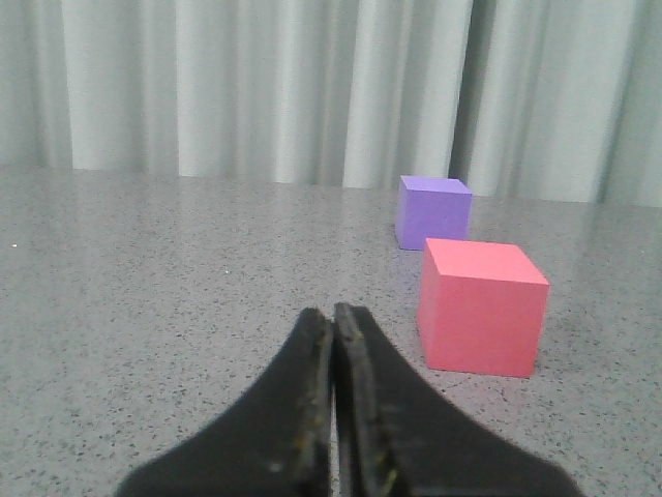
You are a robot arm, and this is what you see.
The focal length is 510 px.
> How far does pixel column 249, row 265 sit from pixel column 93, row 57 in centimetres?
~42.2 cm
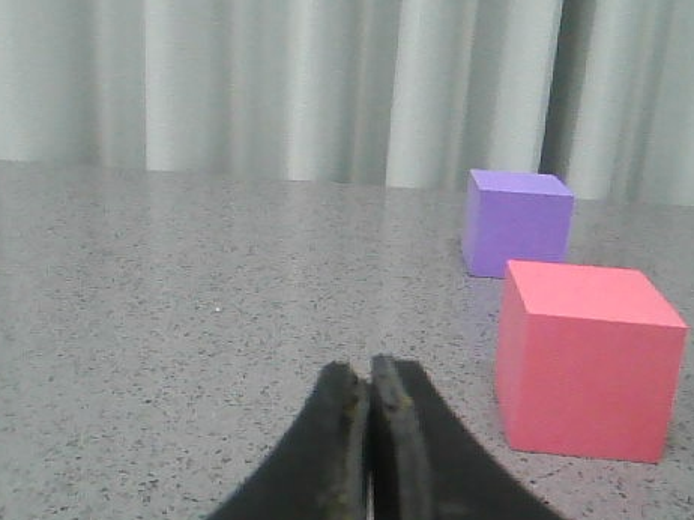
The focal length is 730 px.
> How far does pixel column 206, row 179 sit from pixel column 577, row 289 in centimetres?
~45.8 cm
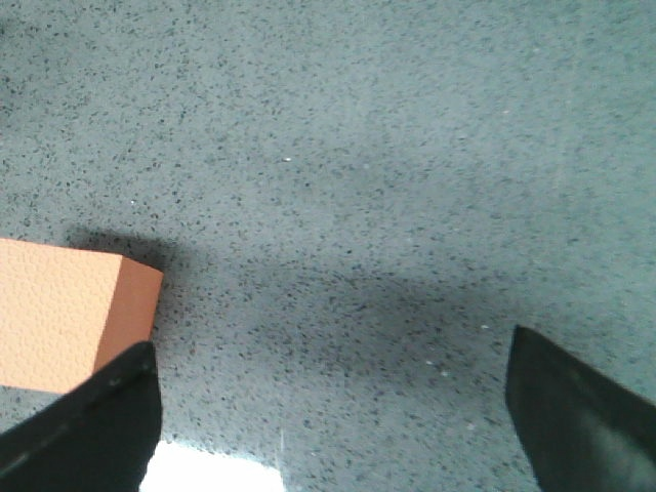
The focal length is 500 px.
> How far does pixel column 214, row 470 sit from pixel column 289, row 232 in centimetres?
~12.8 cm
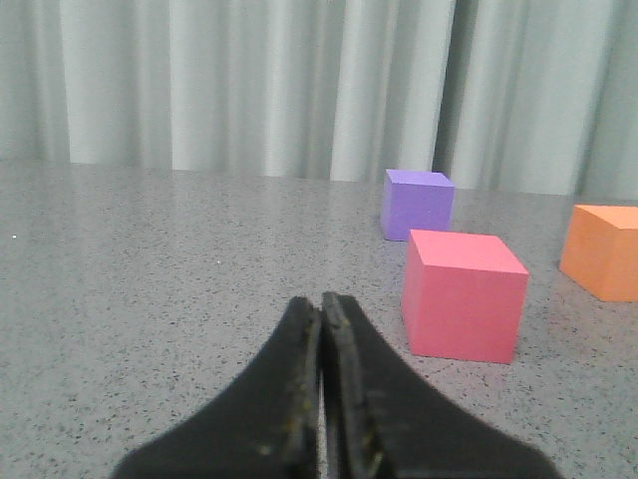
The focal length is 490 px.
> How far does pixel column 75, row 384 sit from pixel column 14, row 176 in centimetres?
~47.3 cm
